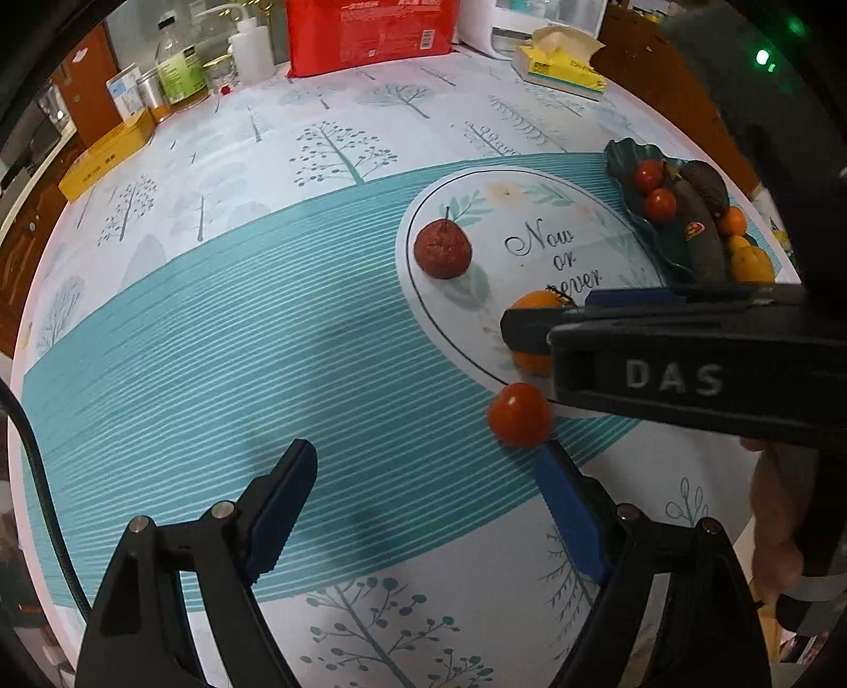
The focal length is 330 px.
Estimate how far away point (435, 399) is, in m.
0.152
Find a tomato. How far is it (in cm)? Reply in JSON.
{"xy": [520, 414], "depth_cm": 12.9}
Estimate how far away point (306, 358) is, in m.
0.157
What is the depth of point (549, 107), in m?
0.299
